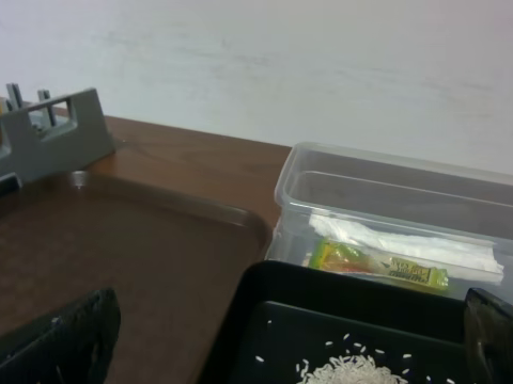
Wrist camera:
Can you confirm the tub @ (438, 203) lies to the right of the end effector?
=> yes
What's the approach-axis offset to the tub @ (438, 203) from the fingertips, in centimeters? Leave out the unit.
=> 26.9
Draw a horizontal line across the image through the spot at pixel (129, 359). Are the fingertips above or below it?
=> above
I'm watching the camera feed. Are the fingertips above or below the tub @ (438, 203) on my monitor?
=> below
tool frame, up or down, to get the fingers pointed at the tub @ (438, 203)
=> down
